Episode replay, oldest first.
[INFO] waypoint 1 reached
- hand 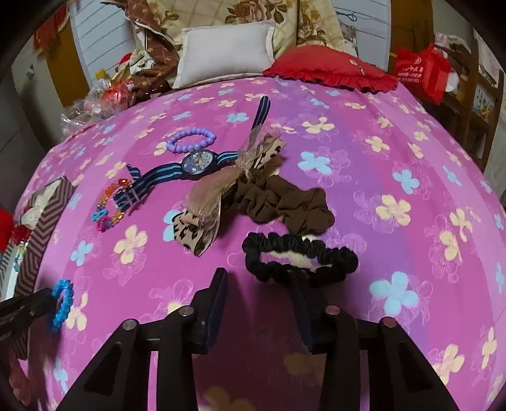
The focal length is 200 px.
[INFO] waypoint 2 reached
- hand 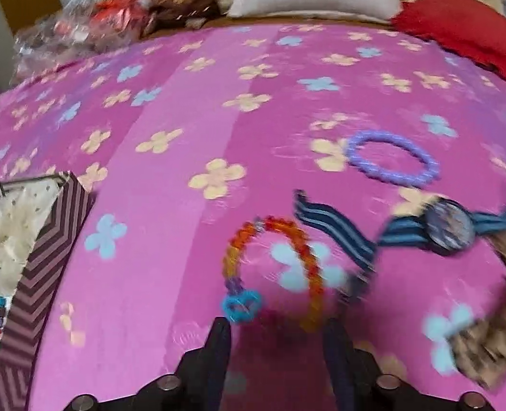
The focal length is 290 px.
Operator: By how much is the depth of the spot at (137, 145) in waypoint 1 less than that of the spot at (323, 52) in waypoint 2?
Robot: 79mm
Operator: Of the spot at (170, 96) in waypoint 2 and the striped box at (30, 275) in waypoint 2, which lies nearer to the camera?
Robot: the striped box at (30, 275) in waypoint 2
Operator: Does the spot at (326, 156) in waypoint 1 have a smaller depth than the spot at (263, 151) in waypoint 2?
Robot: yes
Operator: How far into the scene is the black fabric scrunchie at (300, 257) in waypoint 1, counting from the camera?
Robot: 137mm
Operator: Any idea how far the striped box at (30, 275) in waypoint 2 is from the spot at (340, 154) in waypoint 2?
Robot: 242mm
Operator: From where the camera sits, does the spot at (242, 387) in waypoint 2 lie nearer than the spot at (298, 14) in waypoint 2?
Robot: yes
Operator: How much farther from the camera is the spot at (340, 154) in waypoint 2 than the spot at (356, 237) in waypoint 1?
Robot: 81mm
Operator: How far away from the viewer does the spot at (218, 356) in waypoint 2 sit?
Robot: 90mm
